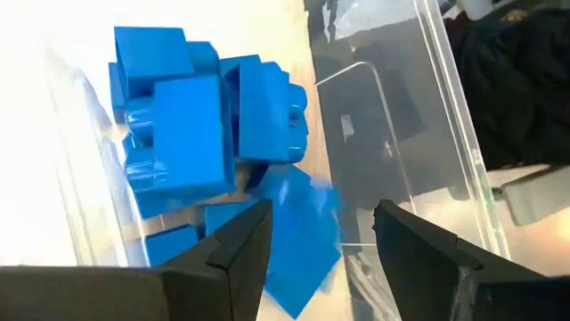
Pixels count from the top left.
If you measured from the camera, would point (178, 148) or point (465, 260) be closer?
A) point (178, 148) B) point (465, 260)
Answer:
B) point (465, 260)
what depth is point (52, 146) at
A) 190mm B) 105mm C) 344mm D) 624mm
Answer:
A) 190mm
Estimate how far from the lens point (88, 184) is.
A) 197mm B) 94mm C) 21mm D) 45mm
Answer:
A) 197mm
Point (195, 15) or point (206, 265): which one is nearer the camera?
A) point (195, 15) B) point (206, 265)
Answer:
B) point (206, 265)
